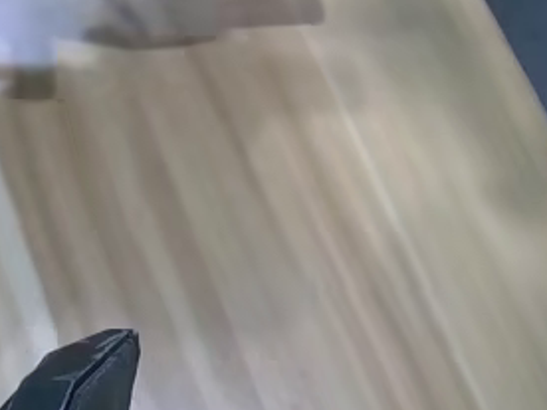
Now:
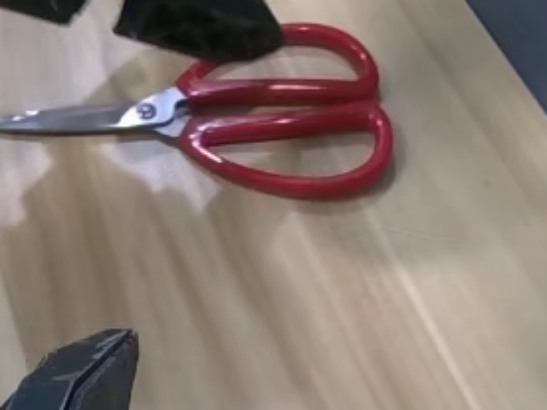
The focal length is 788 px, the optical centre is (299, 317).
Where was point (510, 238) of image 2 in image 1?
out of view
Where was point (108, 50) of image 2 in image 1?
out of view
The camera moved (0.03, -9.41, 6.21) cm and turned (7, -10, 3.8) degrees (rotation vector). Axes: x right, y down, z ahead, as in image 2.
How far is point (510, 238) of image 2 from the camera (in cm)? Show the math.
Same point in image 1: out of view, so can't triangulate
Depth by eye: about 31.1 cm
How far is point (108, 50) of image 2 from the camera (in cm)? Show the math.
Same point in image 1: out of view, so can't triangulate
Depth by eye: about 33.7 cm
